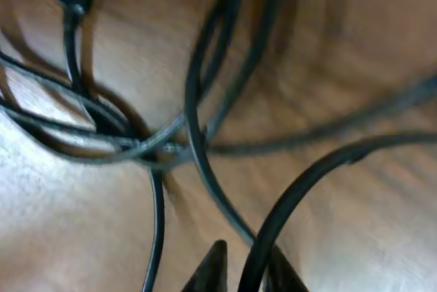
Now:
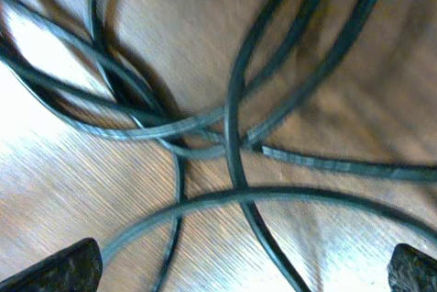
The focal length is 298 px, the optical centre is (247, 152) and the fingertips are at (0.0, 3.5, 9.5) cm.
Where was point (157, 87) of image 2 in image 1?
[131, 117]
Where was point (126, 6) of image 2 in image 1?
[96, 53]
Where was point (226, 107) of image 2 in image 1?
[185, 111]
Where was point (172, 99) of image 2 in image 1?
[144, 125]
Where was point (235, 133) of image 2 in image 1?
[197, 130]
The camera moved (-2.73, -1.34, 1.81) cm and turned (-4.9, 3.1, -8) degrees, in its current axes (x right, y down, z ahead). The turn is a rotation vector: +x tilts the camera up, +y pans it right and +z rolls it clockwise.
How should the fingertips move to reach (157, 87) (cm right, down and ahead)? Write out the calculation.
Match in image 1: (131, 117)
Lens distortion: small
Without the rotation = (131, 117) rotated by (4.9, -3.1, 8) degrees = (118, 72)
Disparity in x = 118 - 157 = -39 px
Pixels from centre = 118 - 247 = -129 px
Depth = (focal length · move right - pixels from centre · move ahead) / disparity = (298 · (-2.73) - (-129) · 1.81) / (-39) = (-813.54 - (-233.49)) / (-39) = -580.05 / (-39) = 14.9 cm
Right of the camera = (x - centre x) · depth / focal length = (157 - 247) · 14.9 / 298 = -4.5 cm
Down from the camera = (y - centre y) · depth / focal length = (87 - 152) · 14.9 / 298 = -3.2 cm
Offset = (right, down, depth) - fingertips = (-4.5, -3.2, 14.9) - (0.0, 3.5, 9.5) = (-4.5, -6.7, 5.4) cm
Between the fingers? no
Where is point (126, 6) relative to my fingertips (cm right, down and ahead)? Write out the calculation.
Match in image 1: (96, 53)
Lens distortion: small
Without the rotation = (96, 53) rotated by (4.9, -3.1, 8) degrees = (87, -2)
Disparity in x = 87 - 126 = -39 px
Pixels from centre = 87 - 247 = -160 px
Depth = (focal length · move right - pixels from centre · move ahead) / disparity = (298 · (-2.73) - (-160) · 1.81) / (-39) = (-813.54 - (-289.6)) / (-39) = -523.94 / (-39) = 13.4 cm
Right of the camera = (x - centre x) · depth / focal length = (126 - 247) · 13.4 / 298 = -5.4 cm
Down from the camera = (y - centre y) · depth / focal length = (6 - 152) · 13.4 / 298 = -6.6 cm
Offset = (right, down, depth) - fingertips = (-5.4, -6.6, 13.4) - (0.0, 3.5, 9.5) = (-5.4, -10.1, 3.9) cm
Between the fingers? no
